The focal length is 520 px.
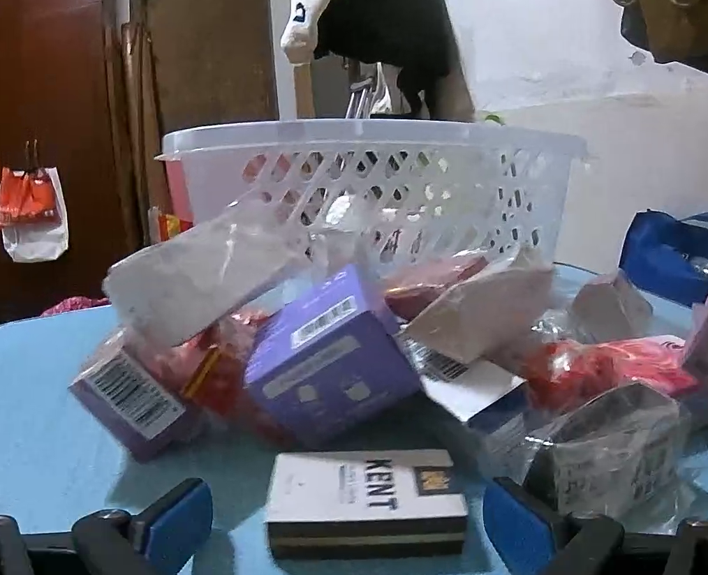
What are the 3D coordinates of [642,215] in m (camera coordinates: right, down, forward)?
(0.482, -0.136, 0.778)

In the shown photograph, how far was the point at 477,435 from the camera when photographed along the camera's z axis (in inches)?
6.36

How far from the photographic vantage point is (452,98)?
1.46 m

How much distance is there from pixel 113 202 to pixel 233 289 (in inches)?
92.96

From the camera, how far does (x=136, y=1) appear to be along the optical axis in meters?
2.49

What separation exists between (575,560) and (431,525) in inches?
2.42

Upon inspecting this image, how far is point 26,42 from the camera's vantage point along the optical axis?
1929mm

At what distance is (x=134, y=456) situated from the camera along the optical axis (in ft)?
0.60

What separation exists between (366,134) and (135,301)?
17.0 centimetres

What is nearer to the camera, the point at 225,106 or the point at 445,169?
the point at 445,169

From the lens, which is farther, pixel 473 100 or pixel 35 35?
pixel 35 35

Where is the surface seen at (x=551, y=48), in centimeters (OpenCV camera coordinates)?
(43.1, -54.7, 101.7)

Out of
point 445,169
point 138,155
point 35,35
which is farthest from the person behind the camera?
point 138,155

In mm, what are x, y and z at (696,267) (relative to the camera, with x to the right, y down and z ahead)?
(503, -49, 651)

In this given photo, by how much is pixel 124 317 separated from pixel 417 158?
0.20 m

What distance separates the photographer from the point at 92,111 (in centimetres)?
213.0

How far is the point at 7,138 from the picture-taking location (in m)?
2.01

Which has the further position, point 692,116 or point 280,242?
point 692,116

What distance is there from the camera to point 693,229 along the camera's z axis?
0.73 m

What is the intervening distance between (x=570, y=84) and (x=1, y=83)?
238.5 cm

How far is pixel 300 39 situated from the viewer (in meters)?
1.25

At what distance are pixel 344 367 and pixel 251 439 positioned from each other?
0.06 meters

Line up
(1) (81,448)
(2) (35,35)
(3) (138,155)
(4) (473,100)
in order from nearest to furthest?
(1) (81,448) < (4) (473,100) < (2) (35,35) < (3) (138,155)
